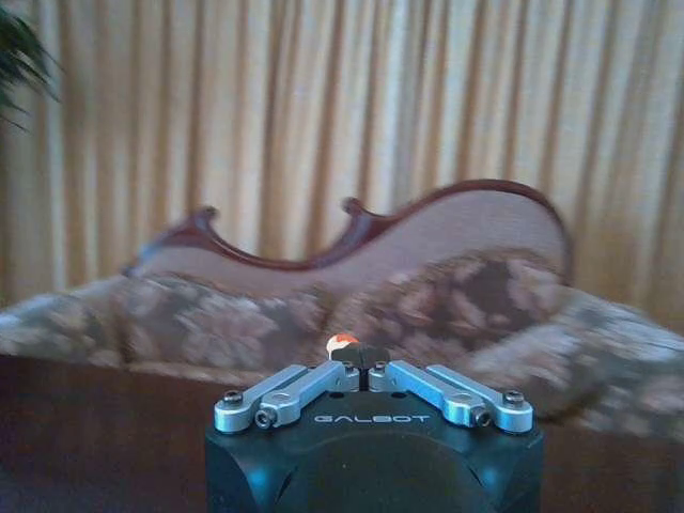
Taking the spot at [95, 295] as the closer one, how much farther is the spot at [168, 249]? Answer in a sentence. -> The spot at [168, 249] is more remote from the camera than the spot at [95, 295] by 0.7 ft.
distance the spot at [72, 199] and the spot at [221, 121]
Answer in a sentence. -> The spot at [221, 121] lies at a distance from the spot at [72, 199] of about 3.0 ft.
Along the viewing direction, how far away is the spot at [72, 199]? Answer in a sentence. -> Along the camera's viewing axis, the spot at [72, 199] is 7.2 ft out.
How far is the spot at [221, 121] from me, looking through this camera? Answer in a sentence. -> Along the camera's viewing axis, the spot at [221, 121] is 6.8 ft out.
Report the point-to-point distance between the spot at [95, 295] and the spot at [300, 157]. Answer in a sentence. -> The estimated distance from the spot at [300, 157] to the spot at [95, 295] is 3.7 ft.
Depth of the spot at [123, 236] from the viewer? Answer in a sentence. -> The spot at [123, 236] is at a depth of 7.3 ft.
